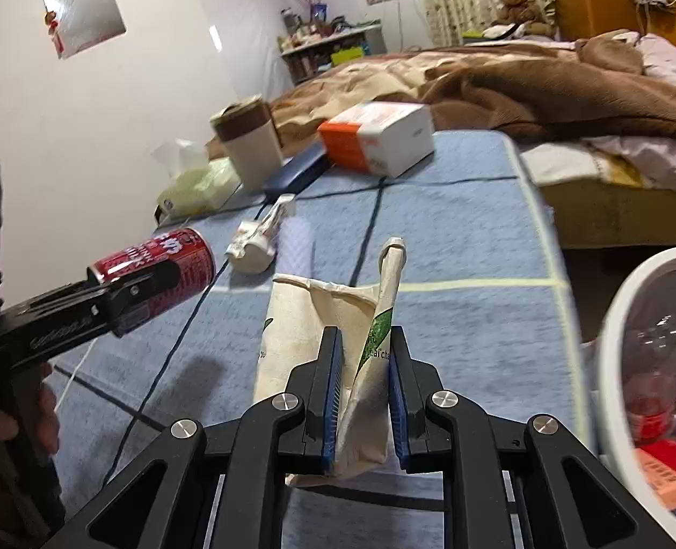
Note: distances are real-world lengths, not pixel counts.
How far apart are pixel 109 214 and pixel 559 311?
154.8 cm

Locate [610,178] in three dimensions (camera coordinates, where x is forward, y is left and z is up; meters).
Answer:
(0.428, -0.489, 0.167)

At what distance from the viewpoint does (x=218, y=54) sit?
1.603 metres

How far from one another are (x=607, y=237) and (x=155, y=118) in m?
1.797

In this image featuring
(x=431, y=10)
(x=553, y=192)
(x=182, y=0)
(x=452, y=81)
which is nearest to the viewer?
(x=553, y=192)

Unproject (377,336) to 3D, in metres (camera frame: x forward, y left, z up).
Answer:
(0.100, -0.012, -0.019)

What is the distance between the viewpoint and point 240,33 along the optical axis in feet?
5.639

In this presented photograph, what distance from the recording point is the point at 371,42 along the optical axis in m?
1.981

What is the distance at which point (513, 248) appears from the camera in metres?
0.238

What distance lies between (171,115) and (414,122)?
60.75 inches

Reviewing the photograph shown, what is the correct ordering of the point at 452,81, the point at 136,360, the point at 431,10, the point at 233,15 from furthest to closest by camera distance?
1. the point at 431,10
2. the point at 233,15
3. the point at 452,81
4. the point at 136,360

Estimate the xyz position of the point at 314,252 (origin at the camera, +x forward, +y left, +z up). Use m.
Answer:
(0.320, 0.022, 0.021)

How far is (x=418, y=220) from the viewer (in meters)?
0.303

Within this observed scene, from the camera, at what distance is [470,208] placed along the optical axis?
0.292 meters

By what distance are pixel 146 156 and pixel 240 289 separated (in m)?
1.413

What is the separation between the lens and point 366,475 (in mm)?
156

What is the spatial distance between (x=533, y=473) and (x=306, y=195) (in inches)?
15.71

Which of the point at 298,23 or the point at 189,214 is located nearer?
the point at 189,214

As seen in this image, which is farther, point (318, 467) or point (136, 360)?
point (136, 360)

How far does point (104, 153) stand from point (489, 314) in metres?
1.543

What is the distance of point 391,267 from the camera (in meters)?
0.111

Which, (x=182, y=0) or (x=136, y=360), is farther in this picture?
(x=182, y=0)

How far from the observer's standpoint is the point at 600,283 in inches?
23.11
